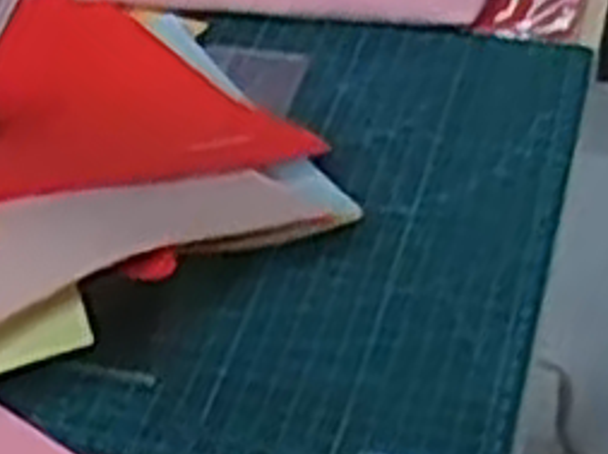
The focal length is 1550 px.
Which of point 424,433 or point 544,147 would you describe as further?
point 544,147

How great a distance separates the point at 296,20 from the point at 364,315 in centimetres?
19.6

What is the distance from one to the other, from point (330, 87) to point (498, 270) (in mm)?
137

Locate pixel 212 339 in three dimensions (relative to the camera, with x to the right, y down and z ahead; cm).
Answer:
(-3.4, 4.3, 58.5)

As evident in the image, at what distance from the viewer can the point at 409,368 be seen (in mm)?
584

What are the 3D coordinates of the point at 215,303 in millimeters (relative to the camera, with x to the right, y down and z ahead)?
(-34, 30, 598)

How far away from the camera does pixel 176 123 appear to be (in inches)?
26.53

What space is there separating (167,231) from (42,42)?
19.1 centimetres

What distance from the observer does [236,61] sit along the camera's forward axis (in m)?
0.725

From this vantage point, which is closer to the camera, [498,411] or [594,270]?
[498,411]

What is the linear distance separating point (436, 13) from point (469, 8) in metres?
0.016

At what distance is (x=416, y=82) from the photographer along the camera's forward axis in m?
0.719

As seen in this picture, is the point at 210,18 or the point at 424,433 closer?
the point at 424,433

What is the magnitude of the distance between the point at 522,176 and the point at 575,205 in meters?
0.679

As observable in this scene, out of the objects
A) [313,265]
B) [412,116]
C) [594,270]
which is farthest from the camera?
[594,270]

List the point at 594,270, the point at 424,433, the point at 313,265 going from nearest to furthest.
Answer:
the point at 424,433, the point at 313,265, the point at 594,270

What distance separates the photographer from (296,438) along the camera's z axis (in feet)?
1.826

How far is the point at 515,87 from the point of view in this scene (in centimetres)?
72.6

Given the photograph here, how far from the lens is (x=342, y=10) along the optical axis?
743 millimetres

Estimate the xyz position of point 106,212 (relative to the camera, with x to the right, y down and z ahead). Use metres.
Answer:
(-0.073, -0.005, 0.571)

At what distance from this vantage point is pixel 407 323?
0.603 meters

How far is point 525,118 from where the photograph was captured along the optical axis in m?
0.699

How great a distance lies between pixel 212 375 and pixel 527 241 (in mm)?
144
